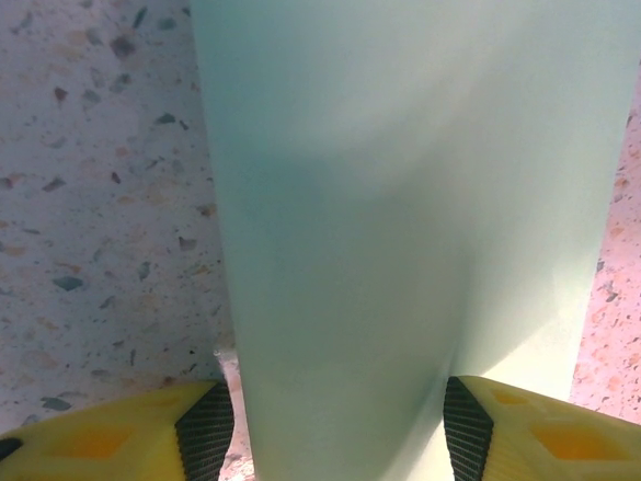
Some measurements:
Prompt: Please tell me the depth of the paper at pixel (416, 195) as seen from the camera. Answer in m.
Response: 0.084 metres

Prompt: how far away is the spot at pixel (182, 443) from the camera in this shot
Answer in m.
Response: 0.071 metres

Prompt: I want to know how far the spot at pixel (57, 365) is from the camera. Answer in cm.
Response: 8.0 centimetres

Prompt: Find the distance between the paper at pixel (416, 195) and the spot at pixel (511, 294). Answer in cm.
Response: 3.6 centimetres

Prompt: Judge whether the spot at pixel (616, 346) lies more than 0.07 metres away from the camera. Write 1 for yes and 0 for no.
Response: 1

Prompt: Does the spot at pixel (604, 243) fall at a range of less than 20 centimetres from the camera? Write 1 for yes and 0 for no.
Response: 1

